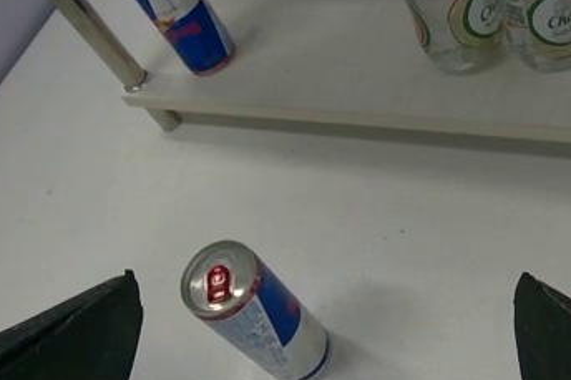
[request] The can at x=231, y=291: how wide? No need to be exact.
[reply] 2 in
